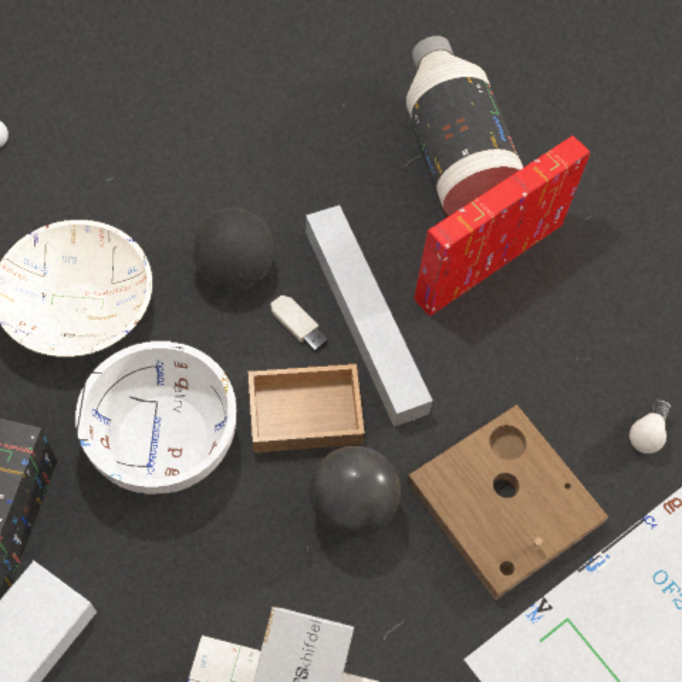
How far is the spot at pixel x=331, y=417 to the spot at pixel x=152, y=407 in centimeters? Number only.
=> 11.9
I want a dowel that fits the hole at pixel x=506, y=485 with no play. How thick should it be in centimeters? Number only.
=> 1.8
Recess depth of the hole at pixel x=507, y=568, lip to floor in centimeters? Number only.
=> 1.1
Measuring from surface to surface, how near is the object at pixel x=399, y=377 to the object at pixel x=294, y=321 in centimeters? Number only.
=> 1.8
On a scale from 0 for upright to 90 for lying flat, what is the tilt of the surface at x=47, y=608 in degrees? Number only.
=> 90
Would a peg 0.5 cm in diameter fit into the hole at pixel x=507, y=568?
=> yes
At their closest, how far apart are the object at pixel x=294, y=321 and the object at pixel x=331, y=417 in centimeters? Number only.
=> 2.0
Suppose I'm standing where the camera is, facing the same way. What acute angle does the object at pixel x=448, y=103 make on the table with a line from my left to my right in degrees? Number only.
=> 76
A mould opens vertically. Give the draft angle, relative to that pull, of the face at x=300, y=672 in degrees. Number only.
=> 75
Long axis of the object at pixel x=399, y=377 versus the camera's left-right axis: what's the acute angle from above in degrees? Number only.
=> 68
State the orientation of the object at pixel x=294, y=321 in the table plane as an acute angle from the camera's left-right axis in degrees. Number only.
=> 47
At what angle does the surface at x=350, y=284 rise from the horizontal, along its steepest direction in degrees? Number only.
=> 0
